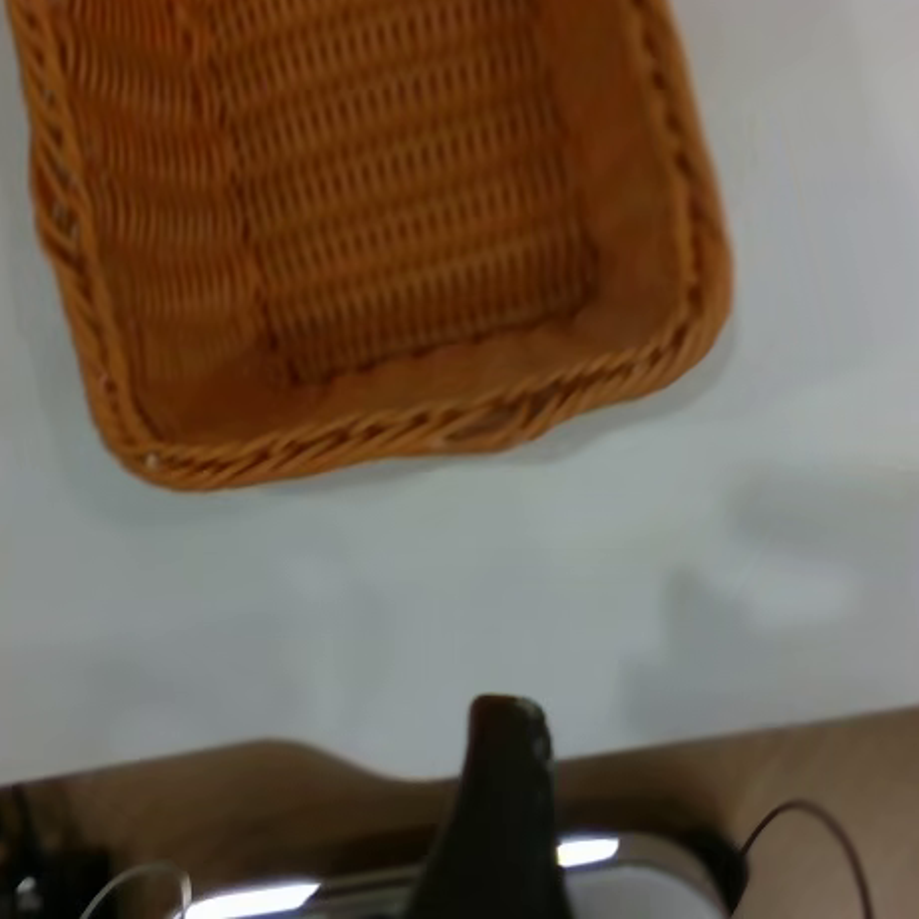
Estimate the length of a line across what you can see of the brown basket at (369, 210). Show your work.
Real size ~ 19.9 cm
Edges: (43, 235), (701, 143)
Size in pixels = sqrt((701 - 43)**2 + (235 - 143)**2) = 664 px
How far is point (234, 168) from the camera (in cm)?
45.6
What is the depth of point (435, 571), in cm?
43.8
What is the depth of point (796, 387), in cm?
41.6
